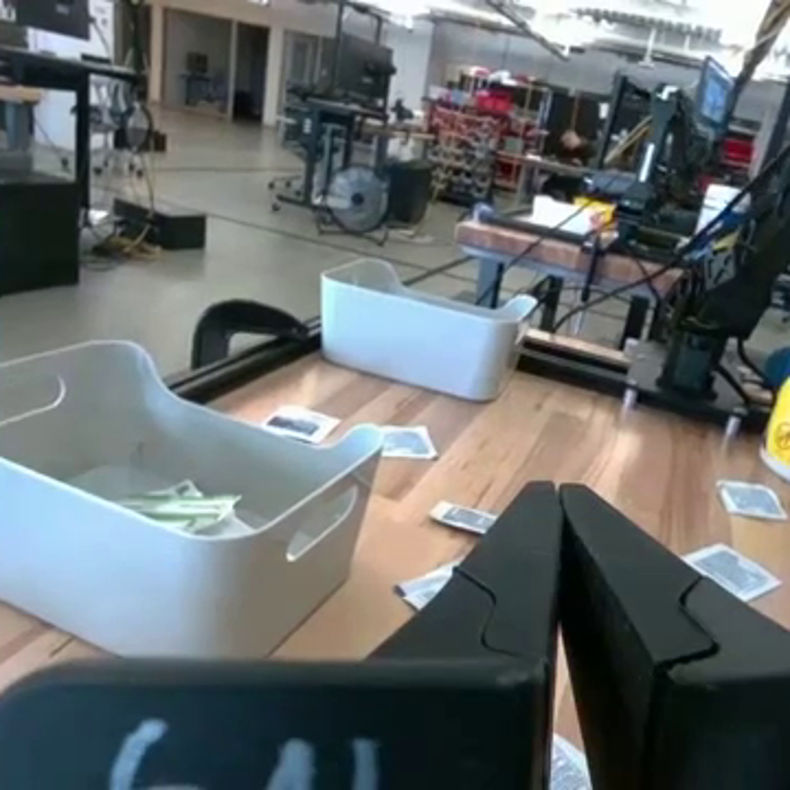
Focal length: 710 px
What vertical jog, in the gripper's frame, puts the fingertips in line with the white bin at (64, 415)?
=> Down by 3.4 inches
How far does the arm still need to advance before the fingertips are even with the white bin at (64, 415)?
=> About 10.8 inches
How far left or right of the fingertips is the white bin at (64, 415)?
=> Left by 10.1 inches
